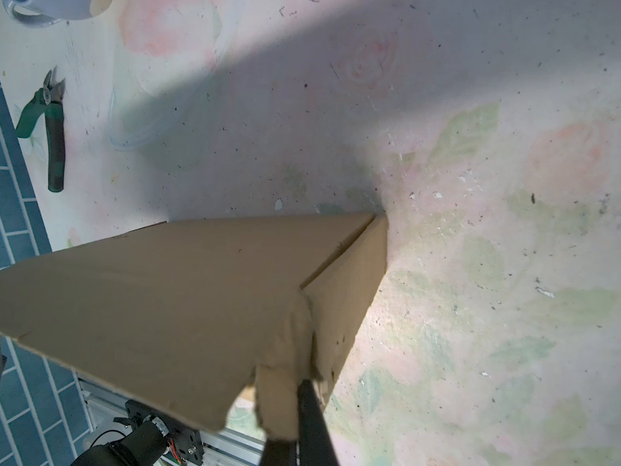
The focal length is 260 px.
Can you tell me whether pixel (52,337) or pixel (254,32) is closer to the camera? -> Looks like pixel (52,337).
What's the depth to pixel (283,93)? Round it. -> 25 centimeters.
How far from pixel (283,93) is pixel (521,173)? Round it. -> About 20 centimeters apart.
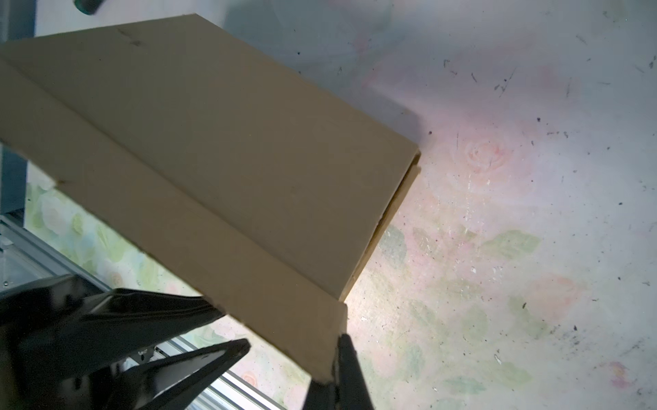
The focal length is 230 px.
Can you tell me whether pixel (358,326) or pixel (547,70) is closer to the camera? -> Looks like pixel (547,70).
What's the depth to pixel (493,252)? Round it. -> 24 centimeters.
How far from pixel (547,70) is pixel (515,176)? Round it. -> About 9 centimeters apart.
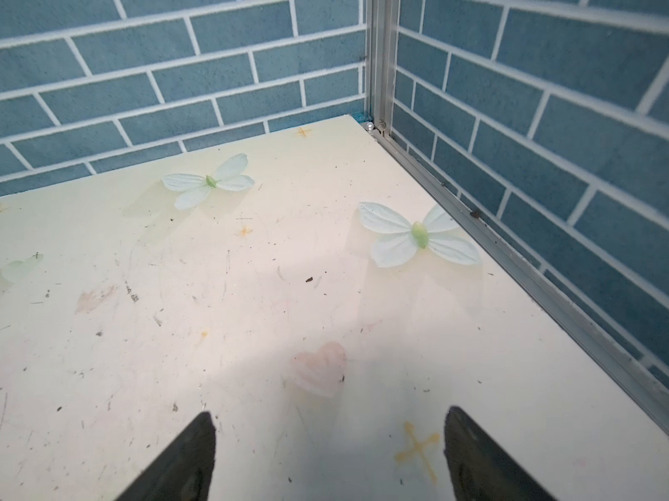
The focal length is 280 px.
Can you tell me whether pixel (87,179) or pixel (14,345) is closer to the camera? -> Looks like pixel (14,345).
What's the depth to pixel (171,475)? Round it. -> 6 centimeters.
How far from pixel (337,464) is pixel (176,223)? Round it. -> About 25 centimeters apart.
